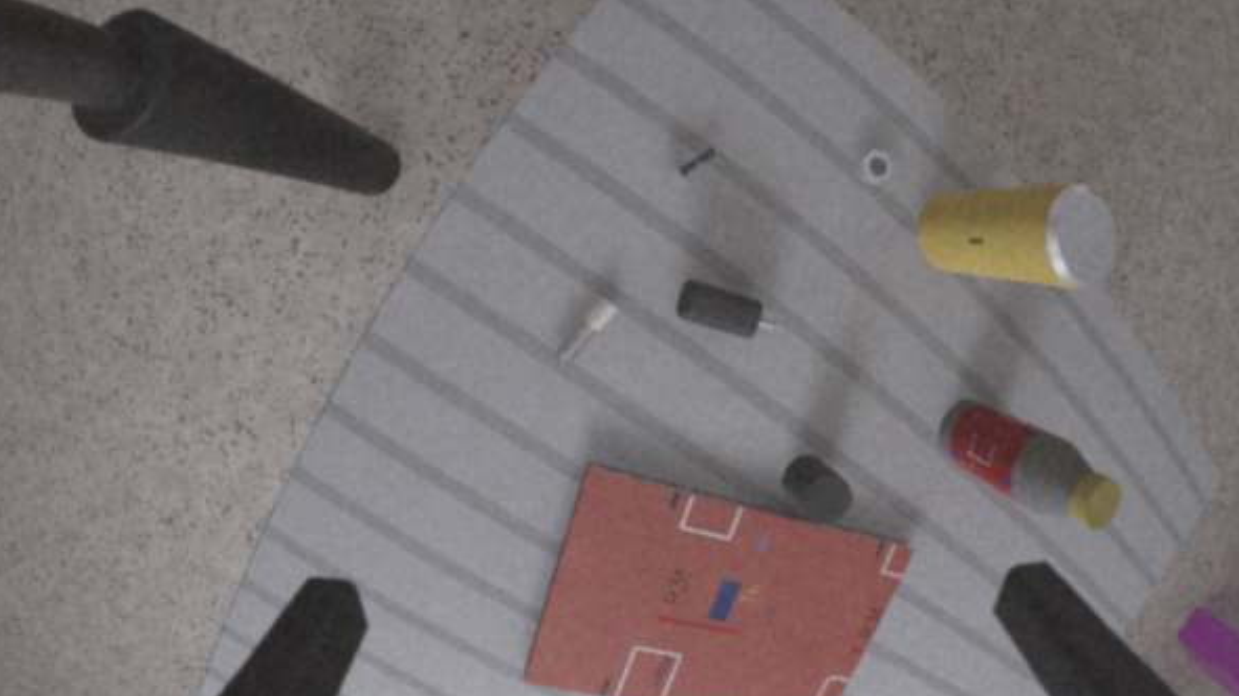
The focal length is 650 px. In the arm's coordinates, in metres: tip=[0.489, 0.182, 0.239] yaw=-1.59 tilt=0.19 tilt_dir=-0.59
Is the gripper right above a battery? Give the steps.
Battery: at (585, 332)
Where the gripper would land: (591, 336)
Error right in the picture ≈ -0.004 m
Error up in the picture ≈ 0.003 m
Picture right, in the arm's axes = (cos(yaw), sin(yaw)) = (cos(-1.59), sin(-1.59)) = (-0.019, -1.000)
Picture up, in the arm's axes = (-sin(yaw), cos(yaw)) = (1.000, -0.019)
Move = error right · picture right + error up · picture up = -0.004 · (-0.019, -1.000) + 0.003 · (1.000, -0.019) = (0.003, 0.004) m
Goal = tip + move = (0.489, 0.182) + (0.003, 0.004) = (0.492, 0.186) m
Distance to move = √(0.003² + 0.004²) = 0.005 m
Lined up (within 0.02 m)? 0.005 < 0.02, so yes
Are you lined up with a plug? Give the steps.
Plug: at (722, 311)
Where the gripper would land: (591, 336)
Error right in the picture ≈ 0.070 m
Error up in the picture ≈ 0.016 m
Picture right, in the arm's axes = (cos(yaw), sin(yaw)) = (cos(-1.59), sin(-1.59)) = (-0.019, -1.000)
Picture up, in the arm's axes = (-sin(yaw), cos(yaw)) = (1.000, -0.019)
Move = error right · picture right + error up · picture up = 0.070 · (-0.019, -1.000) + 0.016 · (1.000, -0.019) = (0.015, -0.070) m
Goal = tip + move = (0.489, 0.182) + (0.015, -0.070) = (0.504, 0.112) m
Distance to move = √(0.015² + (-0.070)²) = 0.072 m
Lined up (within 0.02 m)? 0.072 ≥ 0.02, so no
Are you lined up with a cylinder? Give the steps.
Cylinder: at (816, 489)
Where the gripper would land: (591, 336)
Error right in the picture ≈ 0.130 m
Error up in the picture ≈ -0.089 m
Picture right, in the arm's axes = (cos(yaw), sin(yaw)) = (cos(-1.59), sin(-1.59)) = (-0.019, -1.000)
Picture up, in the arm's axes = (-sin(yaw), cos(yaw)) = (1.000, -0.019)
Move = error right · picture right + error up · picture up = 0.130 · (-0.019, -1.000) + (-0.089) · (1.000, -0.019) = (-0.091, -0.128) m
Goal = tip + move = (0.489, 0.182) + (-0.091, -0.128) = (0.398, 0.054) m
Distance to move = √((-0.091)² + (-0.128)²) = 0.157 m
Lined up (within 0.02 m)? 0.157 ≥ 0.02, so no
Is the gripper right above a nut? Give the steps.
Nut: at (883, 166)
Where the gripper would land: (591, 336)
Error right in the picture ≈ 0.181 m
Error up in the picture ≈ 0.107 m
Picture right, in the arm's axes = (cos(yaw), sin(yaw)) = (cos(-1.59), sin(-1.59)) = (-0.019, -1.000)
Picture up, in the arm's axes = (-sin(yaw), cos(yaw)) = (1.000, -0.019)
Move = error right · picture right + error up · picture up = 0.181 · (-0.019, -1.000) + 0.107 · (1.000, -0.019) = (0.104, -0.183) m
Goal = tip + move = (0.489, 0.182) + (0.104, -0.183) = (0.593, -0.001) m
Distance to move = √(0.104² + (-0.183)²) = 0.210 m
Lined up (within 0.02 m)? 0.210 ≥ 0.02, so no
